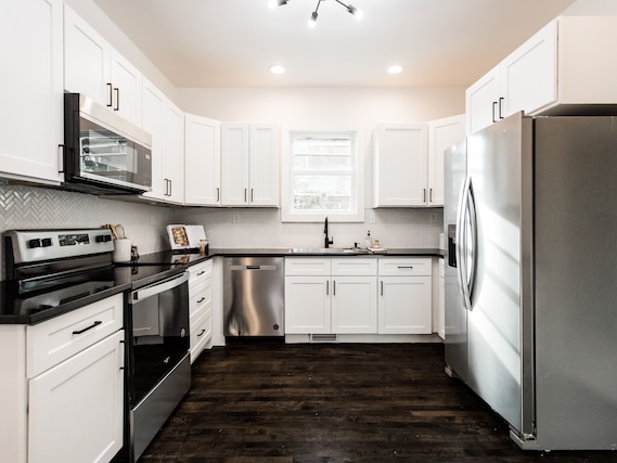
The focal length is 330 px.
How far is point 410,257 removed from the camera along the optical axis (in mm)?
3278

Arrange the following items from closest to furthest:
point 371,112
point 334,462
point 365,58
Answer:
point 334,462 → point 365,58 → point 371,112

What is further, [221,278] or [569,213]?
[221,278]

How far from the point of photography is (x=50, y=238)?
181cm

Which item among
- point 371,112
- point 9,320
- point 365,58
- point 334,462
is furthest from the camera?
point 371,112

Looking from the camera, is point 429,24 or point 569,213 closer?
point 569,213

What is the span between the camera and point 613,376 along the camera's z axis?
1.69 meters

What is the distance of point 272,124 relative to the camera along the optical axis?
11.7 ft

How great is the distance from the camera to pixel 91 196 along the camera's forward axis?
2.32 metres

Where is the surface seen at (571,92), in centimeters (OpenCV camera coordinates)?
(143, -75, 179)

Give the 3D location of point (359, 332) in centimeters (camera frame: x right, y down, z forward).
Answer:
(51, 101, 328)

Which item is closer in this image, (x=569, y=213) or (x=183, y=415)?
(x=569, y=213)

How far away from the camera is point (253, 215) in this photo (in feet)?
12.7

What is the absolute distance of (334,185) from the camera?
3.96 meters

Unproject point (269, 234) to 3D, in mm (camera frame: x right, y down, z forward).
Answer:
(-464, 39, 3881)

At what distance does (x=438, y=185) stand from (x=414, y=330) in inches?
59.8

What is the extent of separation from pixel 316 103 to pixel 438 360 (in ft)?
9.90

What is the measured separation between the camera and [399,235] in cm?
387

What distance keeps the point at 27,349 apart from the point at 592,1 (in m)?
3.71

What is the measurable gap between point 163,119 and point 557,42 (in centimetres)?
277

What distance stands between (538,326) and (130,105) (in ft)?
9.25

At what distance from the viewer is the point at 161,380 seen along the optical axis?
187 centimetres

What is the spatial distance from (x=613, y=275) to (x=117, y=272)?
270 cm
